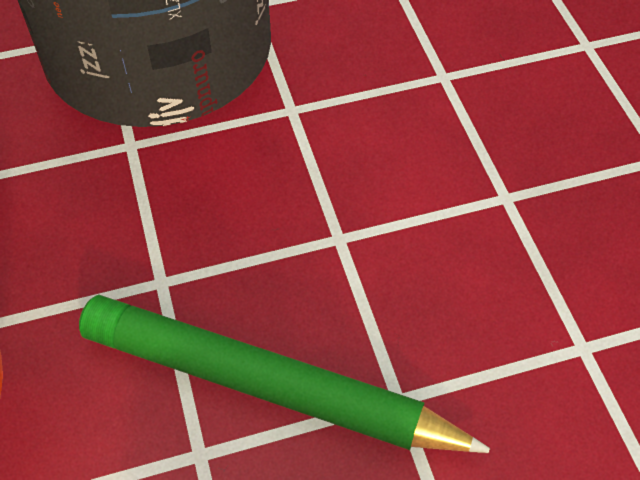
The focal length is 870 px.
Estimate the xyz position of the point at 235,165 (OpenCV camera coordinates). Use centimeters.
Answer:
(-2.6, -2.3, 26.5)

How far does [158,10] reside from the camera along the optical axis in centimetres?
23.0

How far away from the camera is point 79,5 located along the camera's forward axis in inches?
8.96

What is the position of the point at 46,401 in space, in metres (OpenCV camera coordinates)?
(-0.070, 0.041, 0.222)

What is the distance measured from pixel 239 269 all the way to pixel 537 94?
0.11 meters

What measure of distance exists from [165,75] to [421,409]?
118 mm

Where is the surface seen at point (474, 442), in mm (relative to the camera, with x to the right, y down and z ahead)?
(37, 48, 207)

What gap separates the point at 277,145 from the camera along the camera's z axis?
0.882 ft

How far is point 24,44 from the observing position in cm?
29.4

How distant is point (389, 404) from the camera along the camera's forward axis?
0.683 ft

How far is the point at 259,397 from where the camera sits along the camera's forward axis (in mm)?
216

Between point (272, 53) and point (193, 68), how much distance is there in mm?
47

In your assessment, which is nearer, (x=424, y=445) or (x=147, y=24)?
(x=424, y=445)

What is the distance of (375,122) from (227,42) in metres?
0.05

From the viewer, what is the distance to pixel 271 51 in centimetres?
29.2

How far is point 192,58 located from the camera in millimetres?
248

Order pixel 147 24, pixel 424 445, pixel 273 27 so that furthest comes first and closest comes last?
pixel 273 27 → pixel 147 24 → pixel 424 445

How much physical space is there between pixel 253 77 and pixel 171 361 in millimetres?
100

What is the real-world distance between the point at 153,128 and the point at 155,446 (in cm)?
10.4

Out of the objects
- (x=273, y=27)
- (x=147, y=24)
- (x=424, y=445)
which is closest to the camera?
(x=424, y=445)

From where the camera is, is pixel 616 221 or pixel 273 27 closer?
pixel 616 221

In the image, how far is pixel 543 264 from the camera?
24.4 centimetres

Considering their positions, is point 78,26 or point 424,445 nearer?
point 424,445
